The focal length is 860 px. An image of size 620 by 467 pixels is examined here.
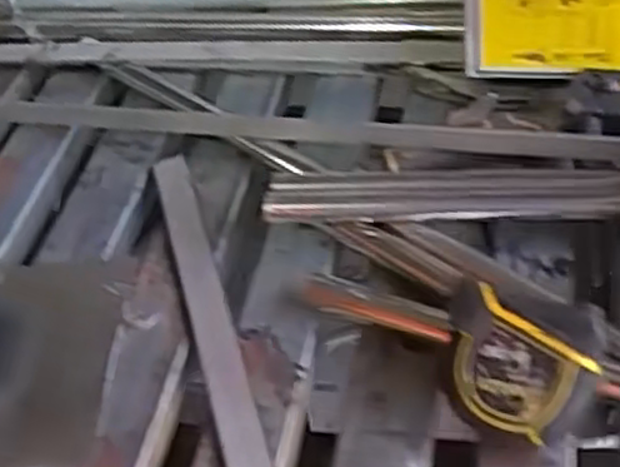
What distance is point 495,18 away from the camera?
0.577 metres

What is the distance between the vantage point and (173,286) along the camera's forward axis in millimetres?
563

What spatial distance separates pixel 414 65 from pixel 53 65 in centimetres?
30.2

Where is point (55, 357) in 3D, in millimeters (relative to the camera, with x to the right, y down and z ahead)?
(-187, 93, 671)

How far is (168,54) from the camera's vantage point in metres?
0.709

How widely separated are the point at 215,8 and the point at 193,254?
0.835ft

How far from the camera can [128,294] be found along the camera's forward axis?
1.858 feet

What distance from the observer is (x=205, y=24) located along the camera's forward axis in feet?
2.393

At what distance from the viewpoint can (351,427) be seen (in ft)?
1.528

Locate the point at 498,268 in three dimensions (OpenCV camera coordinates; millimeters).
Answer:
(115, 21, 510)

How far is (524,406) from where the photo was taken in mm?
411

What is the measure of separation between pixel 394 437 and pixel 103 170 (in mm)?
315

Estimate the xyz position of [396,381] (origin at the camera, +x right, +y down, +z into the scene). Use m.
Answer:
(0.050, 0.084, 0.482)

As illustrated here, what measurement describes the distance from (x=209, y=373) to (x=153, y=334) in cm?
5.5

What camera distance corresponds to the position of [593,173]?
52.8 cm

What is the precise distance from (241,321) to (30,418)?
0.229m

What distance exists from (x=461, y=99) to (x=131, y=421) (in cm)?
32.3

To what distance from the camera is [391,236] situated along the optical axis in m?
0.537
